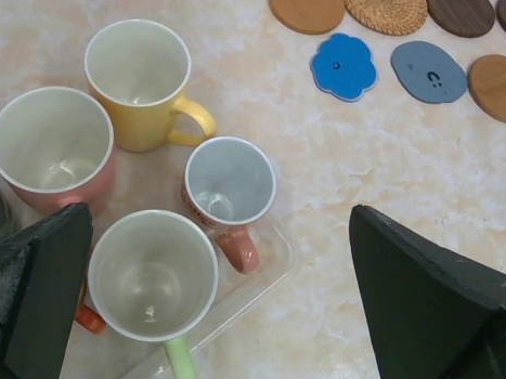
**From the camera's view, which side of the gripper, right or left, is the same side the pinkish cup seen at [51, 134] is on?
[1] left [2] right**
1

**Panning which way, right or left, would carry the yellow cup seen at [137, 54] out of view before it ever reaches the centre?
[1] right [2] left**
1

**Sideways bump of the pinkish cup seen at [51, 134] with the gripper: trailing edge is right or left, camera view?
[1] left [2] right**
2

